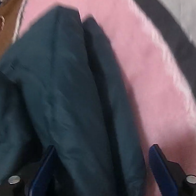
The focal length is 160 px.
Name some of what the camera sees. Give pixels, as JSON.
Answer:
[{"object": "jacket", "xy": [62, 104]}]

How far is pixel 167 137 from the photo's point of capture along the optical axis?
116mm

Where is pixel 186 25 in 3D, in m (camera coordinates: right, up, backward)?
(0.090, 0.076, -0.134)

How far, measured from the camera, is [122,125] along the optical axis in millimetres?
128

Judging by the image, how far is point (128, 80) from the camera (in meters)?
0.152

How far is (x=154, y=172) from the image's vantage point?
94 mm

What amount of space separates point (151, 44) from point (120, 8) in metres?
0.094

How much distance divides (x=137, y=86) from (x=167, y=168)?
84mm

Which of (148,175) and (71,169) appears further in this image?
(148,175)

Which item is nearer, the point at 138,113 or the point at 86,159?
the point at 86,159

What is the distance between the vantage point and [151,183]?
114mm

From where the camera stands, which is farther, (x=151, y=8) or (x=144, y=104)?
(x=151, y=8)

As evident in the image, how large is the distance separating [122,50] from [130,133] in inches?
3.59

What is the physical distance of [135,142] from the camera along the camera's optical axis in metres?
0.121

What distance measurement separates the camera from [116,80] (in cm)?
14.8

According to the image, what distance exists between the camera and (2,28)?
0.810 m

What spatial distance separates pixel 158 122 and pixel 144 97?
1.02 inches

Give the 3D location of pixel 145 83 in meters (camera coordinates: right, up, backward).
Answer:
(0.043, 0.013, -0.140)
